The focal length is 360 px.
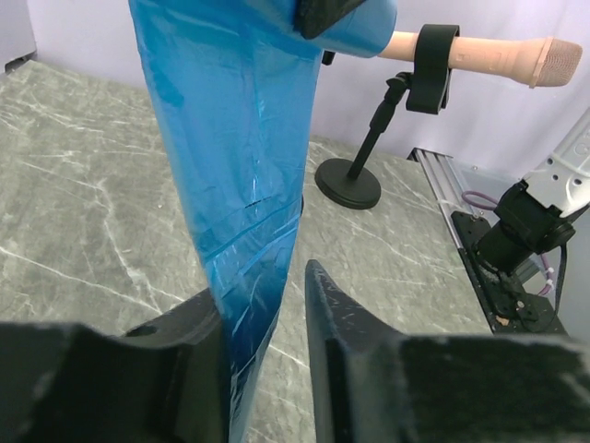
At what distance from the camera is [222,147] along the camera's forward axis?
0.321ft

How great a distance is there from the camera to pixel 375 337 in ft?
0.237

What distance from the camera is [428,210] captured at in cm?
60.3

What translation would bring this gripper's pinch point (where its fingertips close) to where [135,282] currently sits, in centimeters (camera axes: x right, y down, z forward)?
(-15.2, 4.1, 21.0)

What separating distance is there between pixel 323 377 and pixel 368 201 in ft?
1.652

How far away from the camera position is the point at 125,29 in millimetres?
578

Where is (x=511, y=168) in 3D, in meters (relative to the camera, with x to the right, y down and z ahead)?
(0.477, -0.122, 0.785)

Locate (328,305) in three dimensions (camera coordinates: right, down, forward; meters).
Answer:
(0.009, 0.021, 0.094)

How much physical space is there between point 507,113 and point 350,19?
28.00 inches

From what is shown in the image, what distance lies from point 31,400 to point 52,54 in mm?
755

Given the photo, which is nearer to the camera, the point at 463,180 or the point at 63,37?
the point at 63,37

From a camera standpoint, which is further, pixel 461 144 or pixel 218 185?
pixel 461 144

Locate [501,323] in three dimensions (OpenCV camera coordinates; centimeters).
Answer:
(27.1, 13.0, 46.7)

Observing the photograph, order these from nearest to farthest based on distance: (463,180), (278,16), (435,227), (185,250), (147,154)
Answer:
(278,16)
(185,250)
(147,154)
(435,227)
(463,180)

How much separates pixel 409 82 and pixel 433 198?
25.0 centimetres

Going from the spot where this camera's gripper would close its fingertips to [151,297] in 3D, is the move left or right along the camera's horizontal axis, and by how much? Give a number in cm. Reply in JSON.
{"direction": "left", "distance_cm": 13.4}

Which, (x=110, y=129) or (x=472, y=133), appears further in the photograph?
(x=472, y=133)

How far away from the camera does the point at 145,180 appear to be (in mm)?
461

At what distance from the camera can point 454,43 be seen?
402 millimetres

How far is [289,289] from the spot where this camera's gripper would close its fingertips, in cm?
26.5

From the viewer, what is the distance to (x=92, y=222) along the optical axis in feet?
1.288

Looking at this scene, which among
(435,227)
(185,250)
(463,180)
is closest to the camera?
(185,250)

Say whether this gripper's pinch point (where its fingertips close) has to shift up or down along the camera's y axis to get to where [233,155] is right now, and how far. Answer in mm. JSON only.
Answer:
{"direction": "up", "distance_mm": 37}

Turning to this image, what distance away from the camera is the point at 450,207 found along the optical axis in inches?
24.68

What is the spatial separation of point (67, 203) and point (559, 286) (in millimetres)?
665

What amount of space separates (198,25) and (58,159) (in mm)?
452

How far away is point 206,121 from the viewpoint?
0.298ft
